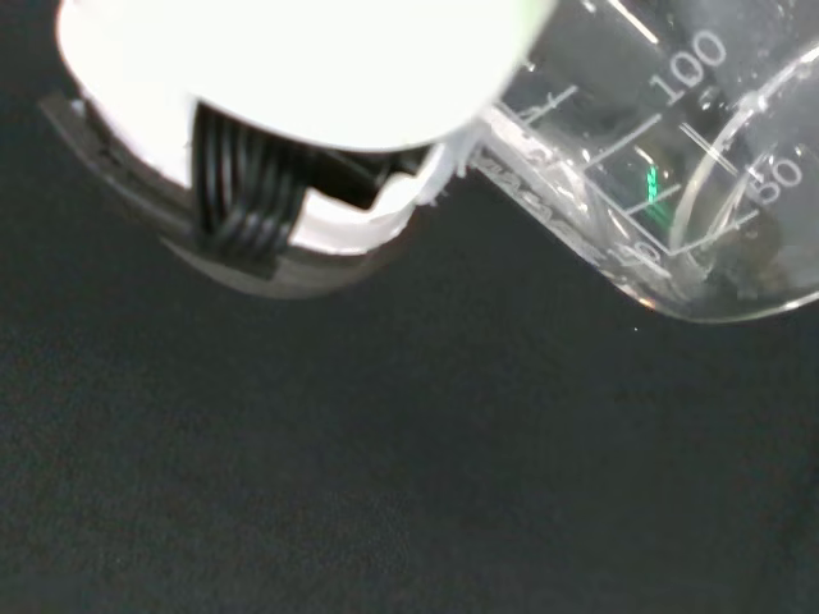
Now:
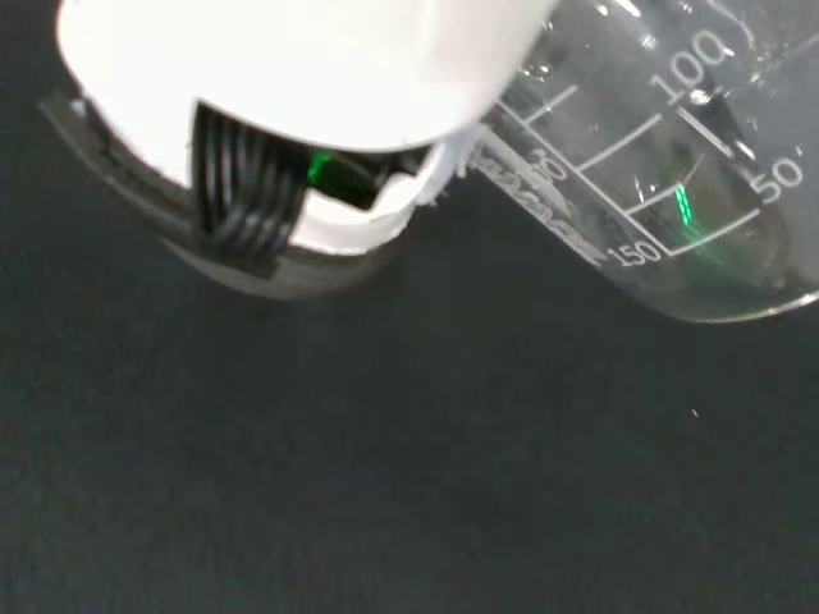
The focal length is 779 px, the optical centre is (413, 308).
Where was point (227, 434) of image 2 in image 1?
[160, 328]
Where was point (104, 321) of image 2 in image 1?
[29, 203]
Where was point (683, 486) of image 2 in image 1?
[620, 400]
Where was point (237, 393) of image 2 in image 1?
[172, 286]
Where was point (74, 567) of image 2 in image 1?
out of view
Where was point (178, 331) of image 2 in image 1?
[110, 218]
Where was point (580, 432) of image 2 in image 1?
[523, 344]
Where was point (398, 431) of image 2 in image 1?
[341, 334]
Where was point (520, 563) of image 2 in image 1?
[457, 469]
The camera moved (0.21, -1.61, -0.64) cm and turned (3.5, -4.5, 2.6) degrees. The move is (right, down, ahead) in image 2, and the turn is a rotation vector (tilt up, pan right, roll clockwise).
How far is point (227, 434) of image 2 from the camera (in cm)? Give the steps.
Match in image 1: (160, 328)
Lens distortion: small
Without the rotation = (160, 328) rotated by (-3.5, 4.5, -2.6) degrees = (227, 385)
Shift in y = 385 - 434 = -49 px
Pixels from centre = 385 - 308 = 77 px
Depth = (focal length · move down - pixels from centre · move ahead) / shift = (779 · (-1.61) - 77 · (-0.64)) / (-49) = (-1254.19 - (-49.28)) / (-49) = -1204.91 / (-49) = 24.6 cm
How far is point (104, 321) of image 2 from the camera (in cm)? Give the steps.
Match in image 1: (29, 203)
Lens distortion: small
Without the rotation = (29, 203) rotated by (-3.5, 4.5, -2.6) degrees = (101, 269)
Shift in y = 269 - 321 = -52 px
Pixels from centre = 269 - 308 = -39 px
Depth = (focal length · move down - pixels from centre · move ahead) / shift = (779 · (-1.61) - (-39) · (-0.64)) / (-52) = (-1254.19 - 24.96) / (-52) = -1279.15 / (-52) = 24.6 cm
